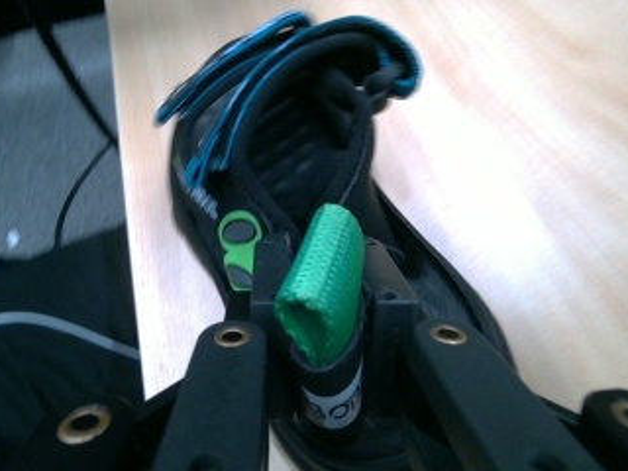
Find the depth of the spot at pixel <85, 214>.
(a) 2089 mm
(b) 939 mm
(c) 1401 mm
b
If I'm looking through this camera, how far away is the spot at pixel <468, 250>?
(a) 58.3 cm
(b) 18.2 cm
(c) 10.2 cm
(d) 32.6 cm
b
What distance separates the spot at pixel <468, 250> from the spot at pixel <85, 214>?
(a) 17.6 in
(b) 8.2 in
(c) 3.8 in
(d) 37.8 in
d
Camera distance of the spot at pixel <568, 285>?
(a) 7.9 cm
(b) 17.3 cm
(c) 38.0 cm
b
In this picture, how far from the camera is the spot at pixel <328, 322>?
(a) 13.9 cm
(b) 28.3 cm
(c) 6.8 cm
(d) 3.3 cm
c
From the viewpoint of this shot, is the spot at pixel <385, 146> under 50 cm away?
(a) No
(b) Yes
b
